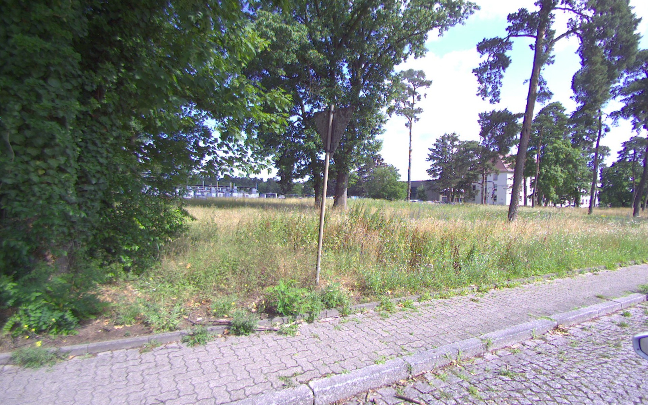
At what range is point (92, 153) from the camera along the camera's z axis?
4281 millimetres

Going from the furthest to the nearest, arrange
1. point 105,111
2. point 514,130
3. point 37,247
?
point 514,130 → point 105,111 → point 37,247

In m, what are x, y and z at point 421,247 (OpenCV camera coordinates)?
(1.81, 0.78, 6.34)

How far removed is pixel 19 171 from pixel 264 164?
441 cm

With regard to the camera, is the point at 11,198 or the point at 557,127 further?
the point at 557,127

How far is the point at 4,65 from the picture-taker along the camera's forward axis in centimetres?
317

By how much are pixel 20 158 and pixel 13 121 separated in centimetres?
37

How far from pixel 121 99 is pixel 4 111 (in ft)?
4.39

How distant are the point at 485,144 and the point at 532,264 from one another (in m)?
15.3

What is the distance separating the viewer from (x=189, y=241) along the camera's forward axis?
7490 mm

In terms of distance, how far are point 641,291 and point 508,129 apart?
1546cm

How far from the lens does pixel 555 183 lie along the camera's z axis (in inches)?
2901

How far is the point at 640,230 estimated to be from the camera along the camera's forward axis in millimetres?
11387

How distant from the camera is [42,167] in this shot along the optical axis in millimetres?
3612

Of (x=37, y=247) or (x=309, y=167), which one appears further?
(x=309, y=167)

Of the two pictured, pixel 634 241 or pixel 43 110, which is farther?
pixel 634 241

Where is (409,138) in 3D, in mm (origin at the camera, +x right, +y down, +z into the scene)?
(13707, -10454, 54569)

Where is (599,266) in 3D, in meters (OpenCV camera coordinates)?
(6.52, 1.42, 7.93)

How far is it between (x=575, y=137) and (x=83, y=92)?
8832cm

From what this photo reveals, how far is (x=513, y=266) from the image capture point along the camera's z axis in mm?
6656

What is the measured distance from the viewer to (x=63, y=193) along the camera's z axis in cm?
388

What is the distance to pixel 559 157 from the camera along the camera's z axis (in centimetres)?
6910

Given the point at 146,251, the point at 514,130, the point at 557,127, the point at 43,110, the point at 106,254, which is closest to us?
the point at 43,110
